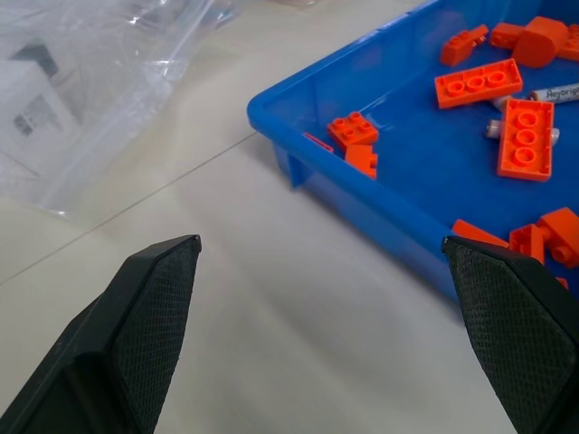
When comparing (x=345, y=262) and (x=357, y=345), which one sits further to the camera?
(x=345, y=262)

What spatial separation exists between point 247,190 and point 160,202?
0.070m

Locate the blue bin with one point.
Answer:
(272, 112)

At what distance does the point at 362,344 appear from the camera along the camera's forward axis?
0.187 metres

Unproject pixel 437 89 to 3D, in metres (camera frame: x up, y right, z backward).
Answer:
(0.106, 0.120, -0.284)

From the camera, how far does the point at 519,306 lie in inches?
2.68

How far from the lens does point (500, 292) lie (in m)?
0.075

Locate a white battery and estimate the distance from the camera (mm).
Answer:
(554,93), 270 mm

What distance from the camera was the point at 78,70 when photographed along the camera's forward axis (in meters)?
0.308

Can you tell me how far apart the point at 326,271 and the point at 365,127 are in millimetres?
116

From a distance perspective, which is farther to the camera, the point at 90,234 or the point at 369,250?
the point at 90,234

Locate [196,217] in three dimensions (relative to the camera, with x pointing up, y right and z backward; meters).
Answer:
(0.002, -0.069, -0.264)

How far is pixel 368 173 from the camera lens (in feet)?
0.773

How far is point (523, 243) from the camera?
7.61 inches

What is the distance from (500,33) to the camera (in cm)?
32.1

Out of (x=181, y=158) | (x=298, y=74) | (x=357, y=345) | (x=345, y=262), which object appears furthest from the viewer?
(x=181, y=158)

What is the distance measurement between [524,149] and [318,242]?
149 mm

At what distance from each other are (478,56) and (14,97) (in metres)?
0.400

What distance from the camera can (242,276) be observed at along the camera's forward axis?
0.734 feet

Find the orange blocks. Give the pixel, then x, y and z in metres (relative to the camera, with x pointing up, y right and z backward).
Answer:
[479, 81], at (0.110, 0.150, -0.277)
